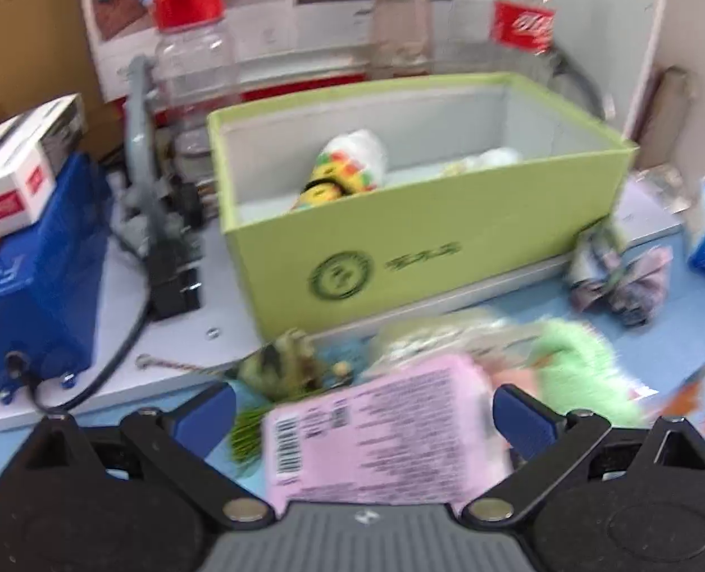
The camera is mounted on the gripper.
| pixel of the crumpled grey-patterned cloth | 619,278 |
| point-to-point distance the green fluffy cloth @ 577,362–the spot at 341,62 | 32.5 centimeters |
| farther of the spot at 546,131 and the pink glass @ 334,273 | no pink glass in this image |
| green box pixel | 431,228 |
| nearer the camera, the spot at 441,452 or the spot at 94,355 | the spot at 441,452 |
